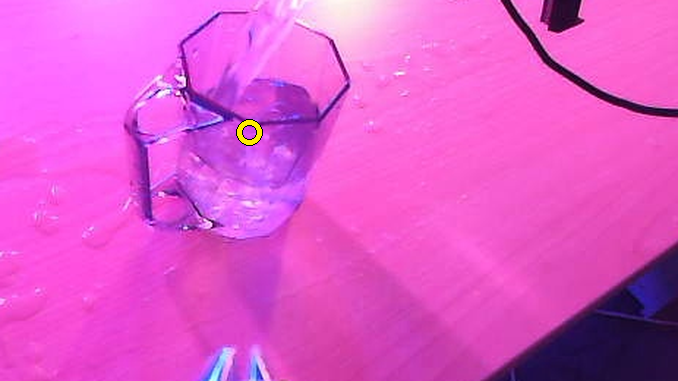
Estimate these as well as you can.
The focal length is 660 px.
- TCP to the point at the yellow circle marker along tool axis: 0.19 metres
